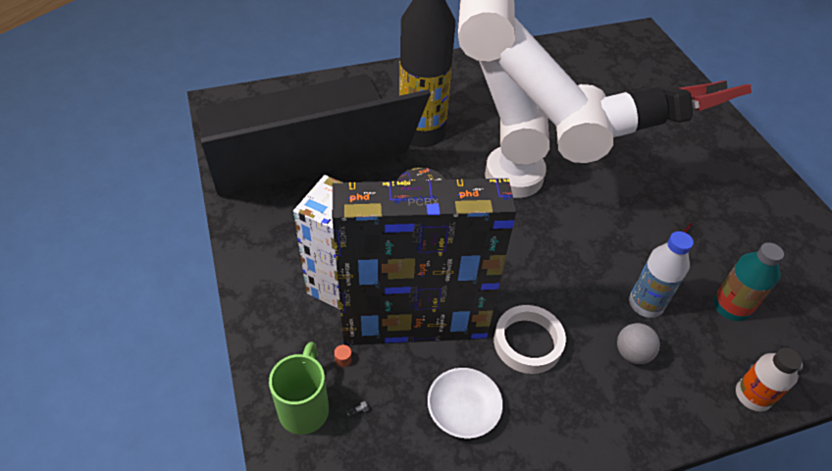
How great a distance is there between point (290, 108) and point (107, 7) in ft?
5.866

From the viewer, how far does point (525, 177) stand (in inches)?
43.95

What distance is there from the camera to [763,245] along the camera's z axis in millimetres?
909

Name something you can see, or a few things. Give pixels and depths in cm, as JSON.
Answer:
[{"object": "cylinder", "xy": [342, 355], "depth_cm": 90.5}, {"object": "box", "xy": [420, 257], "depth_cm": 79.1}]

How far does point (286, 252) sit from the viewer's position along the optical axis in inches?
40.94

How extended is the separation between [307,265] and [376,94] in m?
0.473

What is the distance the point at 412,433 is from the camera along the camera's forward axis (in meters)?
0.861

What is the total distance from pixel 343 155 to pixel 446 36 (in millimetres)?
257

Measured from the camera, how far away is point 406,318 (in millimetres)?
895

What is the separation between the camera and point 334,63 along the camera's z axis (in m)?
2.416

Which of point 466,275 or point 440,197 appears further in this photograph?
point 466,275

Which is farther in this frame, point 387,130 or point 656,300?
point 387,130

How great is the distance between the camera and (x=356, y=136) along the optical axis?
1.054 metres

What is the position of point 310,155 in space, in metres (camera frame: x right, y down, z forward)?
(-0.171, -0.129, 1.066)

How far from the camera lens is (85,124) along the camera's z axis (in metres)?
2.160

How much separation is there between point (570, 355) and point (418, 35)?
0.536 metres

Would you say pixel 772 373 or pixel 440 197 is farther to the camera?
pixel 772 373

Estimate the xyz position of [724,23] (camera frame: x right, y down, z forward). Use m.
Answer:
(1.256, -0.864, 2.681)
